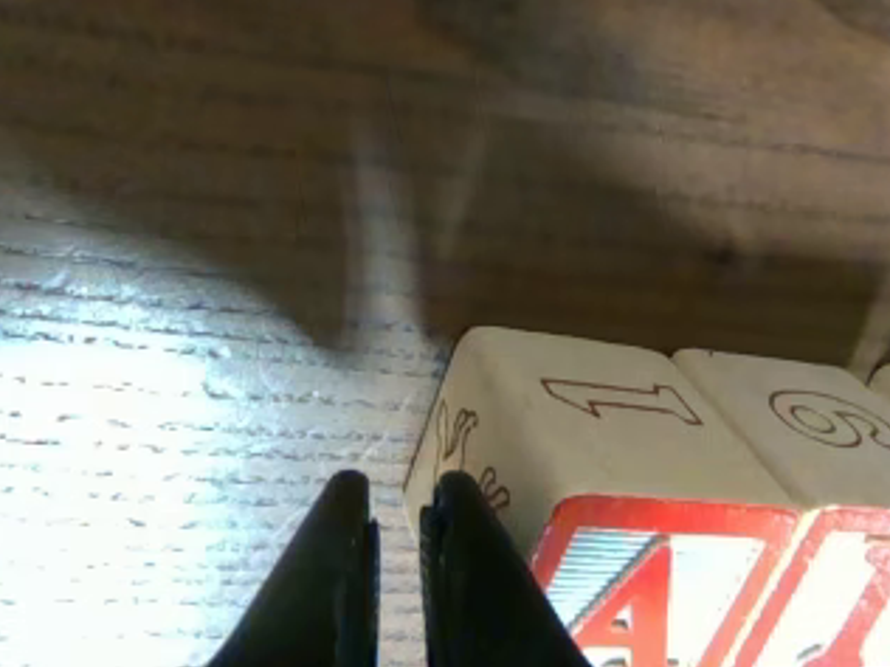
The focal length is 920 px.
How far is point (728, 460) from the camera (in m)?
0.10
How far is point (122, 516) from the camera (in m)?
0.11
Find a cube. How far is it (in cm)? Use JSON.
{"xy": [646, 510], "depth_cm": 8.8}
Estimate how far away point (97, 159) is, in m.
0.09
